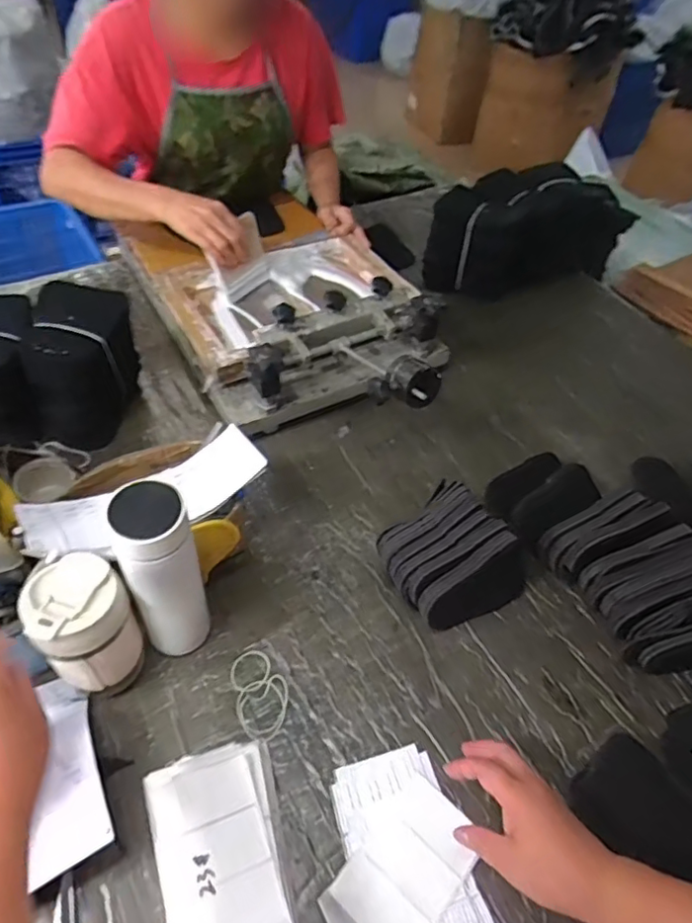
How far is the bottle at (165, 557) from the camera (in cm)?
54.8
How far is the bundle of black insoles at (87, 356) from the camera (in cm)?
77.9
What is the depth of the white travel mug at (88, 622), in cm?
55.2
